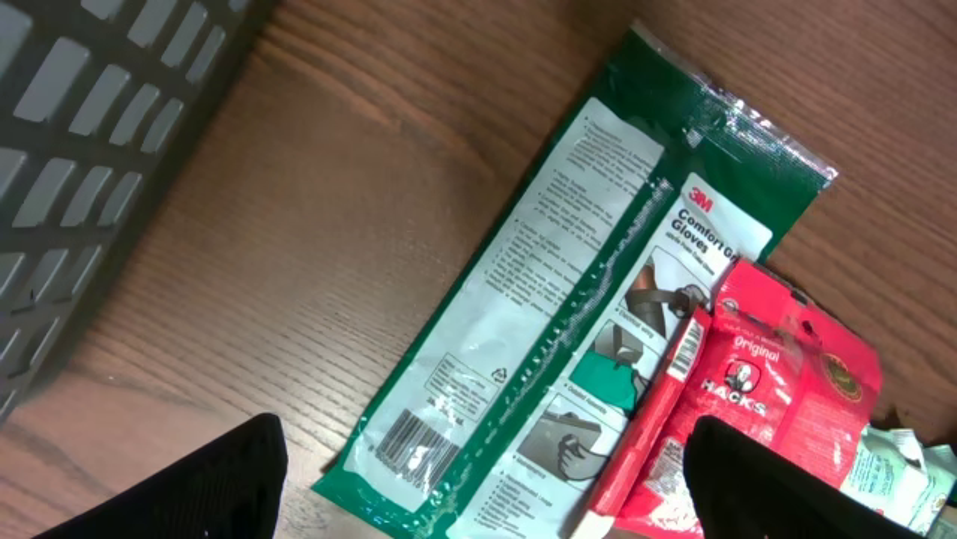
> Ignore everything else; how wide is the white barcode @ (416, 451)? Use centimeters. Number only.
3.7
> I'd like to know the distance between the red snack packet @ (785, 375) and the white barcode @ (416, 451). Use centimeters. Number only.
19.6
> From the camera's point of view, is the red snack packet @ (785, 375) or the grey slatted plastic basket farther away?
red snack packet
